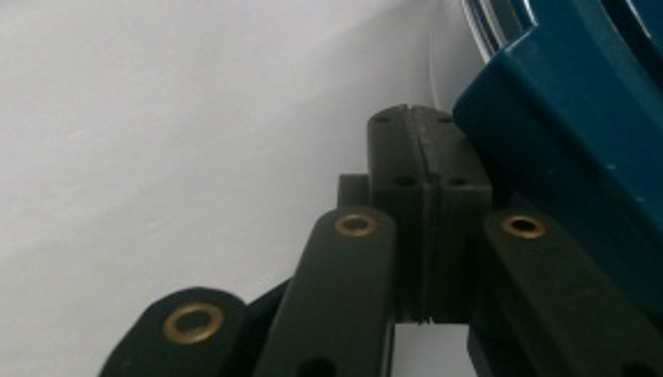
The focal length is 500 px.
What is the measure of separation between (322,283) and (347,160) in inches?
2.76

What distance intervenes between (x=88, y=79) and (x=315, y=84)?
0.057 meters

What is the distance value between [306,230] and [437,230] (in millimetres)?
49

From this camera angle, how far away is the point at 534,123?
77 millimetres

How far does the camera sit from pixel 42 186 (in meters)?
0.119

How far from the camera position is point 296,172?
130 millimetres

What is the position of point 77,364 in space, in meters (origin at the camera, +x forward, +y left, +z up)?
(0.109, 0.051, -0.036)

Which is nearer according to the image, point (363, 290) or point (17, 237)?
point (363, 290)

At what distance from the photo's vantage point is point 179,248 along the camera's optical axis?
119 millimetres

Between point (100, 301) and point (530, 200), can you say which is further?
point (100, 301)

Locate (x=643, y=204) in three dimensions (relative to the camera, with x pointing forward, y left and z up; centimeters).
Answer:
(7.0, -4.6, -0.2)

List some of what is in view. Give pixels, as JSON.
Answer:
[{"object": "blue lid clip", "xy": [534, 102]}]

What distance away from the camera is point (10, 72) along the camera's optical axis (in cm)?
12.6

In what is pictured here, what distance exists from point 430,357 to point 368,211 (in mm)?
56

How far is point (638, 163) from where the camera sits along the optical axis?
7.1 centimetres

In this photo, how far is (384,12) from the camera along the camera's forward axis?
0.500ft

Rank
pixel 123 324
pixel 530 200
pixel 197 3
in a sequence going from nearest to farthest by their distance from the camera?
pixel 530 200 → pixel 123 324 → pixel 197 3

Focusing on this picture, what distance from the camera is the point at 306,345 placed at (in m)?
0.057
